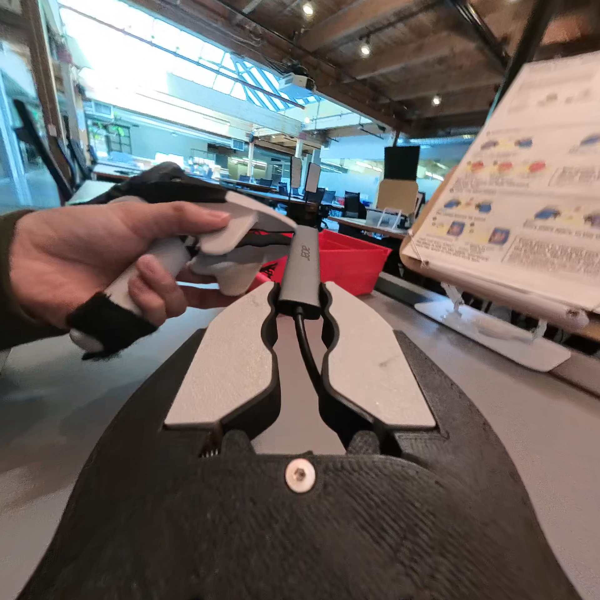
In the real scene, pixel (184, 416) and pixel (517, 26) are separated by five hundred forty-six centimetres, point to point.
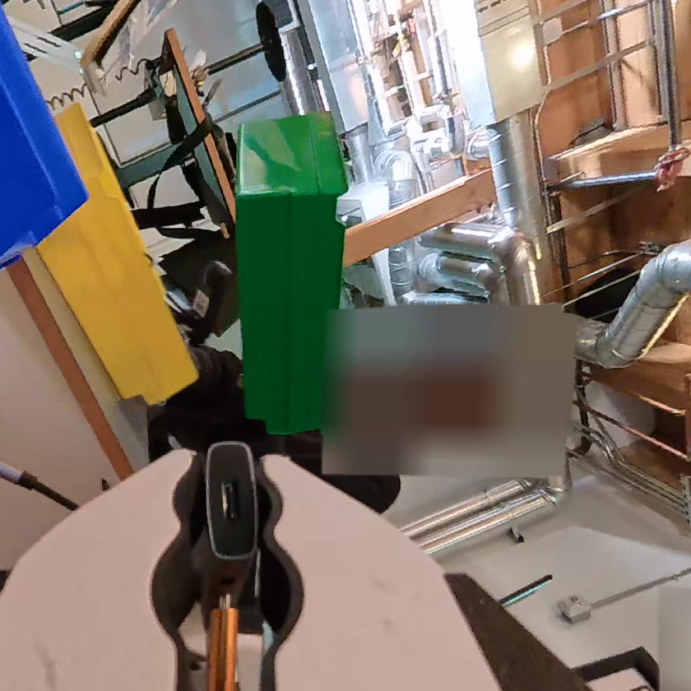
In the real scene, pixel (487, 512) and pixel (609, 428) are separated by ninety-six centimetres, point to point.
